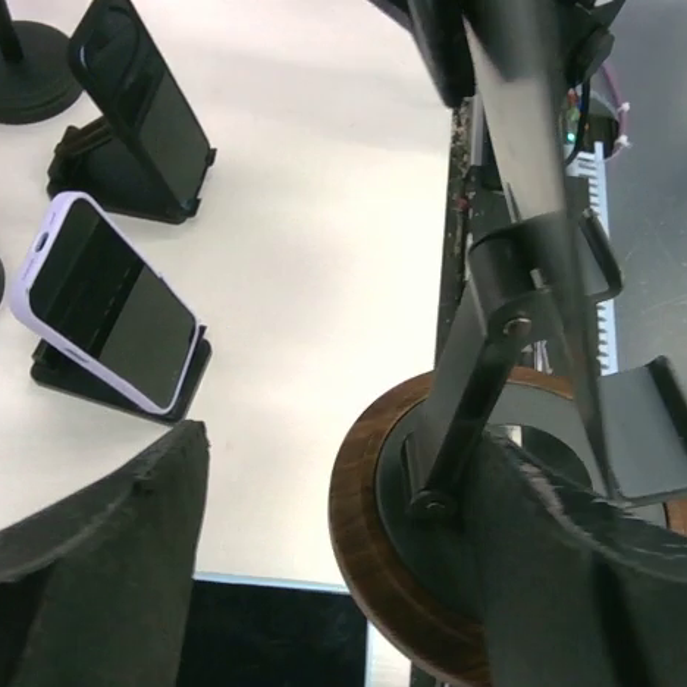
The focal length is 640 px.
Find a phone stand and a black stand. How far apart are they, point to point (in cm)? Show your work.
Phone stand: pixel (109, 168), depth ~ 50.8 cm
Black stand: pixel (13, 84), depth ~ 54.0 cm
Gap in the image plane ~ 12.5 cm
Depth gap = 54.0 - 50.8 = 3.2 cm
Straight-line distance = sqrt(gap in the image plane**2 + depth gap**2) = sqrt(12.5**2 + 3.2**2) = 12.9 cm
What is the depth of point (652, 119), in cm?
63.2
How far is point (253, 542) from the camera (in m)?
0.421
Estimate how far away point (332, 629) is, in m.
0.395
